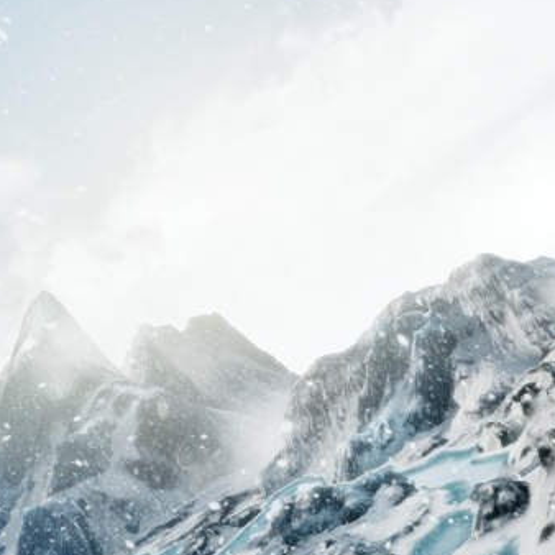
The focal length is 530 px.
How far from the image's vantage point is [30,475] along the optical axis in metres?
60.2

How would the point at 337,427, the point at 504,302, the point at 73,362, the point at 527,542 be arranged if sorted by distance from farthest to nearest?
the point at 73,362 > the point at 337,427 > the point at 504,302 > the point at 527,542

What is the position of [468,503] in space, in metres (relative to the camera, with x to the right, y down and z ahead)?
(4.84, 5.69, 15.21)

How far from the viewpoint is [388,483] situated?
20002 mm

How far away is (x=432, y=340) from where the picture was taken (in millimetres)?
28877

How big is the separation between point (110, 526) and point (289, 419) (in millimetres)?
20960

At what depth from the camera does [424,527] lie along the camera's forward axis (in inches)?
602

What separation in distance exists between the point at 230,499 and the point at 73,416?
117 ft

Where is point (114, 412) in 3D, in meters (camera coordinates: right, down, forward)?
(-18.47, 14.69, 59.82)

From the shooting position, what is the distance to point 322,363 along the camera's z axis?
1421 inches

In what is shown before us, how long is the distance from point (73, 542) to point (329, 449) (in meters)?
23.4

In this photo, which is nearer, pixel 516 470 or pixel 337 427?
pixel 516 470

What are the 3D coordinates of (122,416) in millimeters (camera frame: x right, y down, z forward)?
(-17334, 14840, 59157)

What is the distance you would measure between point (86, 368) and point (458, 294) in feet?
173

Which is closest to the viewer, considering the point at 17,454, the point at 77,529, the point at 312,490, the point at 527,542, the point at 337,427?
the point at 527,542

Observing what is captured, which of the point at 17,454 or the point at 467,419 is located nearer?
the point at 467,419

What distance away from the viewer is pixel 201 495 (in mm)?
46489

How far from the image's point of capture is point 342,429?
108 ft

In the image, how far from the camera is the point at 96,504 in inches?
1881

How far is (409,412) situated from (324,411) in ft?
28.9

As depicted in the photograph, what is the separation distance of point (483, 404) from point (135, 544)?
27.8m

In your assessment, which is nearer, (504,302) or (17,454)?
(504,302)

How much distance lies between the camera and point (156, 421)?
2170 inches
